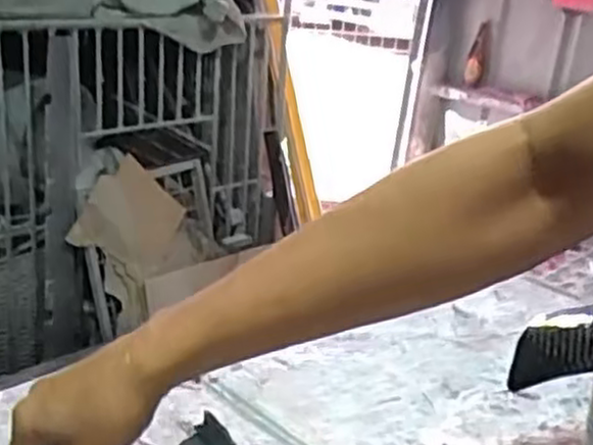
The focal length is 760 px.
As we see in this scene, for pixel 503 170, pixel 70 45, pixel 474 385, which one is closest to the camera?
pixel 503 170

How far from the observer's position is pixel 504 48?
2824 millimetres

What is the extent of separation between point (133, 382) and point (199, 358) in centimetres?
3.8

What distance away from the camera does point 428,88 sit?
9.538 feet

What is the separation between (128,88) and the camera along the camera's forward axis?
73.83 inches

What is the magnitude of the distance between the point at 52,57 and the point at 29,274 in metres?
0.488

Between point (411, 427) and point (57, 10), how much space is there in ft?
3.797

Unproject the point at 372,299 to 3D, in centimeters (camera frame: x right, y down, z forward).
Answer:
(3.8, 4.1, 40.9)

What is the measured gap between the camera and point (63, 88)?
1666 mm

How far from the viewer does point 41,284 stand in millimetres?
1692

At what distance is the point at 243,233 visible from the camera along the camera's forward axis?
215.3 centimetres

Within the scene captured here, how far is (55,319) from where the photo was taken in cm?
174.7

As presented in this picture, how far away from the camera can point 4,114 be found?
5.340 feet

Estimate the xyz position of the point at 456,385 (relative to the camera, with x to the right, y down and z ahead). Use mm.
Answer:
(191, 200, 961)

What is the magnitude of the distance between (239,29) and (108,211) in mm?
555

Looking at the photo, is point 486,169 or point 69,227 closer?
point 486,169

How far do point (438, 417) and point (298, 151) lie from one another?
1.428m

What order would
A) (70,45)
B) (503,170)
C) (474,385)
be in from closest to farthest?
(503,170), (474,385), (70,45)

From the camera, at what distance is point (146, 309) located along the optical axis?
1.813 metres

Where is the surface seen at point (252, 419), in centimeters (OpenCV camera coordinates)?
(-5.1, 22.1, 84.6)

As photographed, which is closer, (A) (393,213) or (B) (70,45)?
(A) (393,213)

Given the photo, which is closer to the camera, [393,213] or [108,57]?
[393,213]

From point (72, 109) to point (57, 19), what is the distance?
0.729 ft
